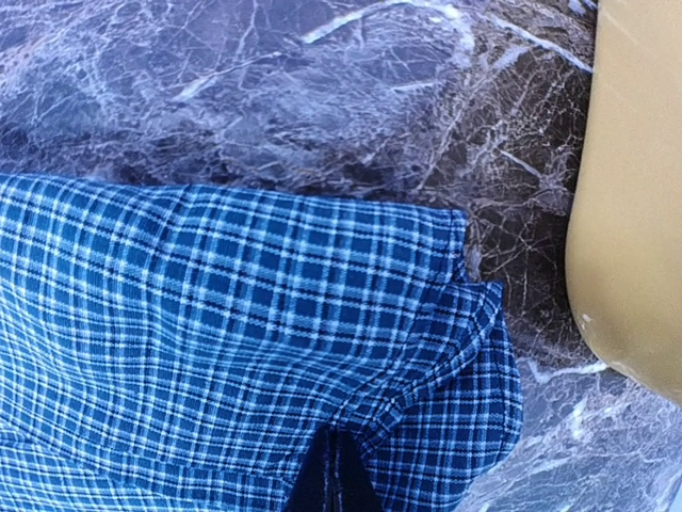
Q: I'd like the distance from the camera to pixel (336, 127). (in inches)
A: That's 4 inches.
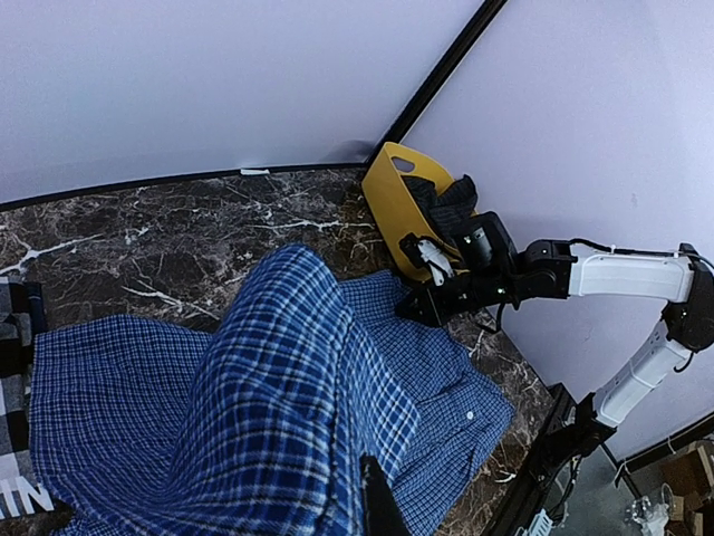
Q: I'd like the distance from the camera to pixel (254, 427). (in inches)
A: That's 4 inches.
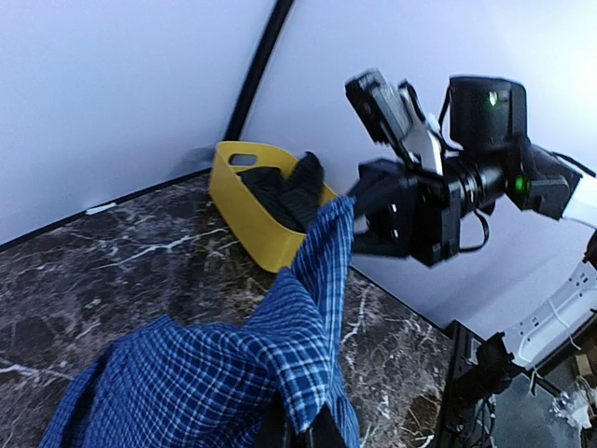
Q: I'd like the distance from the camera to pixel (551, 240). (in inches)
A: That's 20 inches.
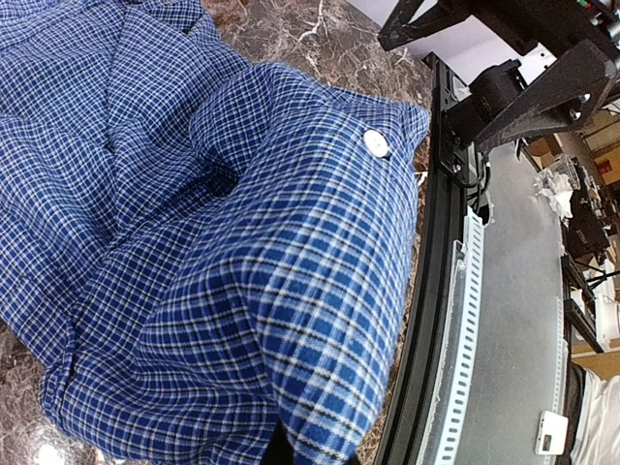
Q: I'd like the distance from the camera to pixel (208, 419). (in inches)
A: That's 4 inches.
